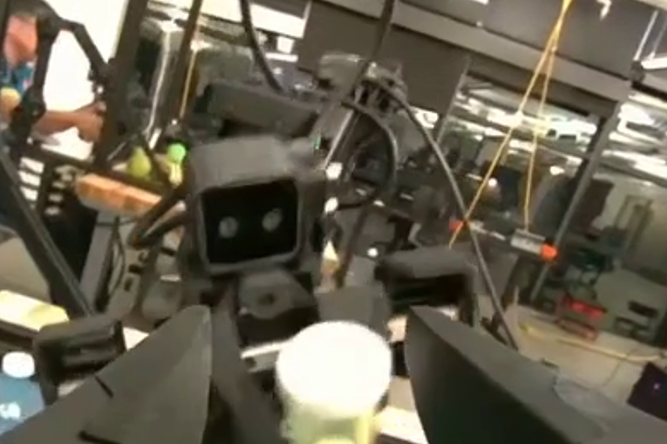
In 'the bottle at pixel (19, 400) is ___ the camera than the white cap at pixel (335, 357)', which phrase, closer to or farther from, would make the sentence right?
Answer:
Farther from
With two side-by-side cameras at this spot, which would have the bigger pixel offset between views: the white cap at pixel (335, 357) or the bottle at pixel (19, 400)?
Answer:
The white cap
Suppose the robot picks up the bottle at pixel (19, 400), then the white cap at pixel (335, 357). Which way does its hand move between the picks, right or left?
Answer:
Right
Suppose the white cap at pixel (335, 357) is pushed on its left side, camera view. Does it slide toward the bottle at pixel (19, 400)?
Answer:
No
